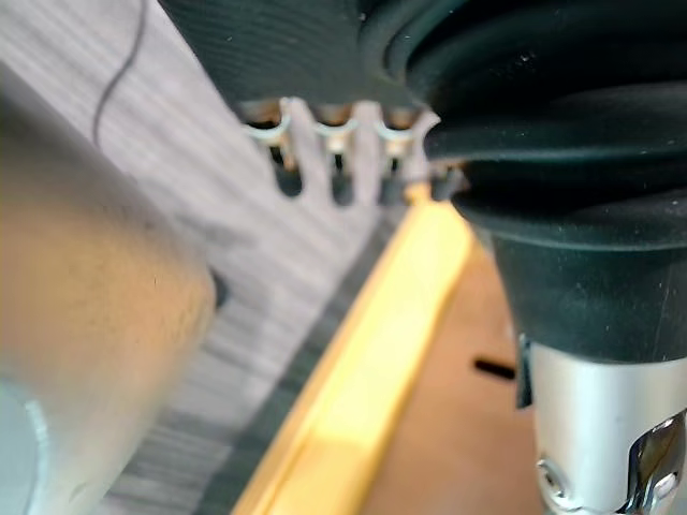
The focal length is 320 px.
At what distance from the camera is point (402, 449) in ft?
1.774

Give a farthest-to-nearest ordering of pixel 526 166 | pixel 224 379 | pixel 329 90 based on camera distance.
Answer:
1. pixel 224 379
2. pixel 329 90
3. pixel 526 166

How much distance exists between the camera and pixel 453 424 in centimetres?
51.2

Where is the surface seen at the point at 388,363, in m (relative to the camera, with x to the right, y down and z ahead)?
(0.057, 0.164, 0.561)

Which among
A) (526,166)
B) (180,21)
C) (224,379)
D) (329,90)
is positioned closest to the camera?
(526,166)

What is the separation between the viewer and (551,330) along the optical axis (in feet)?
0.201

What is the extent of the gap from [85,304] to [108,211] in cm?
3.2

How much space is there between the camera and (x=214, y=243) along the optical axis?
57.1cm

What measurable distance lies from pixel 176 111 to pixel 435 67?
1.935 ft

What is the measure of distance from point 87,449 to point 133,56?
23.08 inches

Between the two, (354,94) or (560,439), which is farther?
(354,94)

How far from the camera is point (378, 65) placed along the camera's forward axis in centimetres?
7.6

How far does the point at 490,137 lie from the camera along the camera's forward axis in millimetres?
57

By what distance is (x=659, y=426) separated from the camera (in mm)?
54

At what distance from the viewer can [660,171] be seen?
0.151 ft

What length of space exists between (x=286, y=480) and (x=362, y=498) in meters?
0.157

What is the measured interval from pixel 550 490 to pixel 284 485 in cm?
48.5

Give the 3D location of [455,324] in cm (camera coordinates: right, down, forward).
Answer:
(18.7, 10.5, 60.6)

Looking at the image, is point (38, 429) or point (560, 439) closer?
point (560, 439)

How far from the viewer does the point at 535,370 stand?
67 mm

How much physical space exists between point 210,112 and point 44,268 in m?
0.562

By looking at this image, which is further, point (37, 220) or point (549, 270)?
point (37, 220)

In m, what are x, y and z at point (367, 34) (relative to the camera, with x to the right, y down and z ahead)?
(0.003, -0.049, 0.069)
